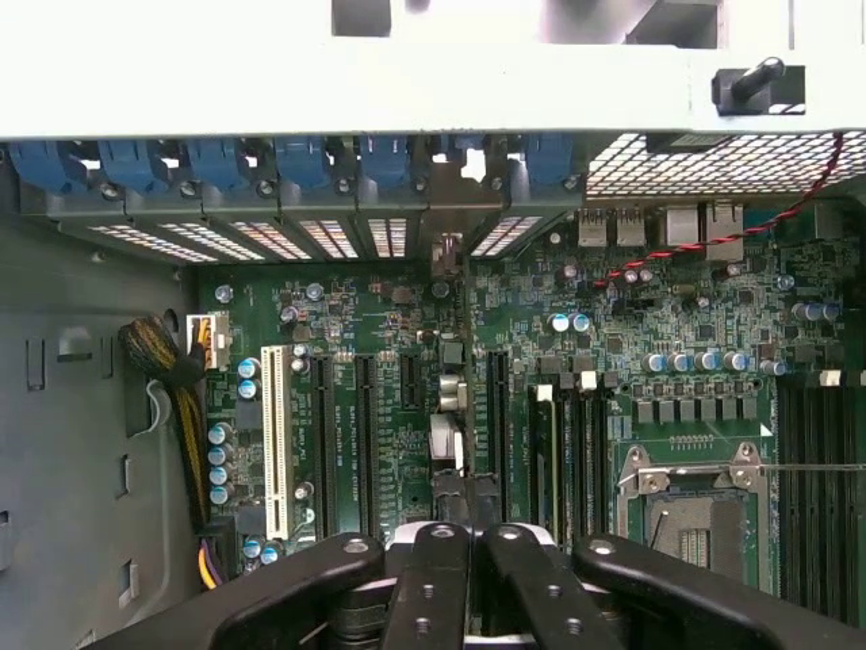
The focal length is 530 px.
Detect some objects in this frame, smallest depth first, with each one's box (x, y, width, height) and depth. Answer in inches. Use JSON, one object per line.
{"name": "blue plastic clip", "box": [97, 139, 72, 56], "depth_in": 5.0}
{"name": "blue plastic clip", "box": [9, 141, 79, 54], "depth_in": 5.0}
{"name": "blue plastic clip", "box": [185, 138, 65, 54], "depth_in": 5.0}
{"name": "blue plastic clip", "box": [275, 137, 57, 53], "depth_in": 5.1}
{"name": "blue plastic clip", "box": [361, 135, 49, 52], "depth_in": 5.1}
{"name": "blue plastic clip", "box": [524, 134, 50, 52], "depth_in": 5.2}
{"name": "black cable bundle", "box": [119, 316, 91, 215], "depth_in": 7.0}
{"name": "white expansion slot", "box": [261, 345, 31, 194], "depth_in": 9.2}
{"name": "blue cylindrical capacitor", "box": [207, 422, 26, 24], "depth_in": 9.4}
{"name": "blue cylindrical capacitor", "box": [237, 358, 23, 21], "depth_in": 9.5}
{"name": "blue cylindrical capacitor", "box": [242, 536, 22, 23], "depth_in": 9.5}
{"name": "blue cylindrical capacitor", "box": [260, 540, 24, 25], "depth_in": 9.5}
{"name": "black memory slot", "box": [399, 353, 25, 57], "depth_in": 9.6}
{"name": "black memory slot", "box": [310, 356, 28, 183], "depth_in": 9.6}
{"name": "black memory slot", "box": [355, 355, 25, 183], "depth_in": 9.7}
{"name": "black memory slot", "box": [486, 352, 27, 169], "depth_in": 9.8}
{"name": "black memory slot", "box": [587, 394, 23, 140], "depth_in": 9.9}
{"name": "black memory slot", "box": [571, 397, 20, 141], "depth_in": 9.9}
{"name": "green motherboard", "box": [199, 221, 663, 379], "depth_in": 10.0}
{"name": "black memory slot", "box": [778, 379, 85, 245], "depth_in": 10.2}

